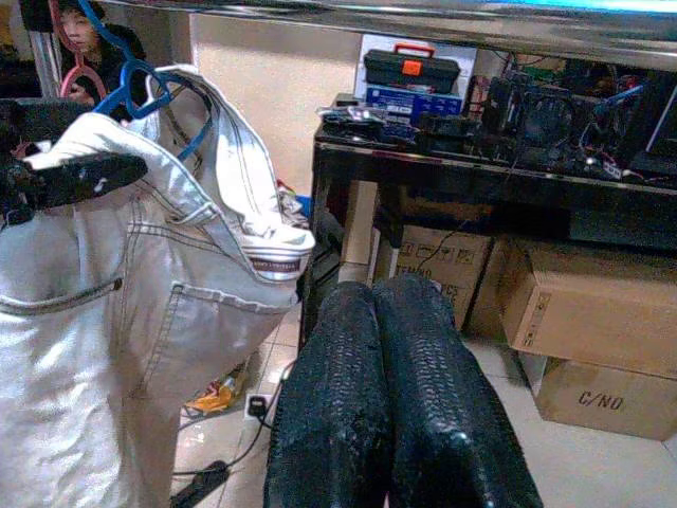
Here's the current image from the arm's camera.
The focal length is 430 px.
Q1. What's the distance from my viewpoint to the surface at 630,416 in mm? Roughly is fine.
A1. 1096 mm.

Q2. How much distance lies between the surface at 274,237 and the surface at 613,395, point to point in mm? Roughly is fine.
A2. Close to 1053 mm.

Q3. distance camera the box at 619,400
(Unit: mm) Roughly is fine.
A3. 1078 mm from the camera.

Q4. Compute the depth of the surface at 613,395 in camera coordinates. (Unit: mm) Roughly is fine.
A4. 1073 mm or so.

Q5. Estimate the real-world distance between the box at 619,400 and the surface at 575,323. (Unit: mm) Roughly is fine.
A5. Around 279 mm.

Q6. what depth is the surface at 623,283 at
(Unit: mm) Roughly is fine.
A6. 996 mm or so.

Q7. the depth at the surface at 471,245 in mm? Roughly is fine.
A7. 1235 mm.

